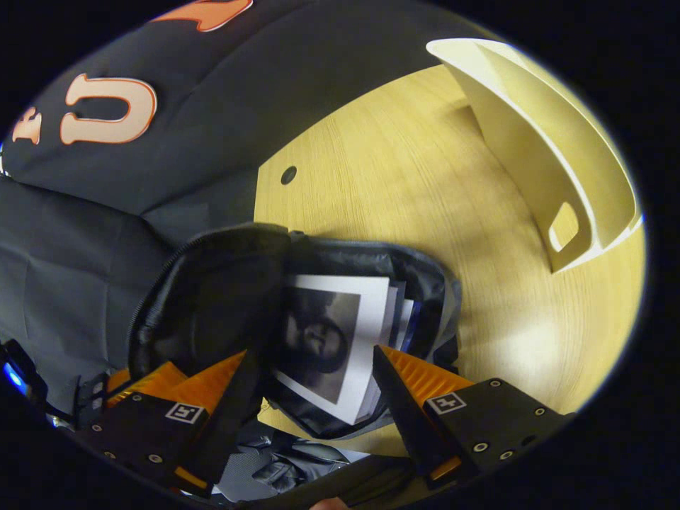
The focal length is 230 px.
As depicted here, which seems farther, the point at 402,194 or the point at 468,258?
the point at 402,194

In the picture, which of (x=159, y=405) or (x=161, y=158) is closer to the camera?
(x=159, y=405)

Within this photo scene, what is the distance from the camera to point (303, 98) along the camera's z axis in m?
0.407

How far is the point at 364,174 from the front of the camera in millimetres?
379

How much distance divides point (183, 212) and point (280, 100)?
56.3 centimetres

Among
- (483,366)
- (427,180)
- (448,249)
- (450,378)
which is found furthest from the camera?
(427,180)

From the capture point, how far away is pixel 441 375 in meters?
0.100

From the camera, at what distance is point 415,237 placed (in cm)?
29.5

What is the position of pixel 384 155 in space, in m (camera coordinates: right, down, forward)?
(0.084, -0.196, 0.359)

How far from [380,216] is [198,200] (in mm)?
680

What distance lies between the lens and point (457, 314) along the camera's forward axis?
21.5cm

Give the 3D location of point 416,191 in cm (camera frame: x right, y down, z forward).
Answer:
(11.5, -10.4, 30.8)

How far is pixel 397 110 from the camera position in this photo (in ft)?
1.188

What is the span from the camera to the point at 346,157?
0.418m

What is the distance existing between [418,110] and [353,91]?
19.3cm

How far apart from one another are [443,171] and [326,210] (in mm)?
223

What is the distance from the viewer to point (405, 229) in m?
0.308

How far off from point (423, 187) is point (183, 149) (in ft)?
1.962

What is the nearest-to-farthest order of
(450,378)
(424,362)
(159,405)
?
1. (159,405)
2. (450,378)
3. (424,362)

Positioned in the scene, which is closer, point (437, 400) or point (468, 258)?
point (437, 400)

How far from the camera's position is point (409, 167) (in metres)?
0.323

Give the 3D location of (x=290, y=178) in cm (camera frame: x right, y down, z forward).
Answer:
(-11.5, -21.3, 52.0)

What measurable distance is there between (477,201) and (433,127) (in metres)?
0.173
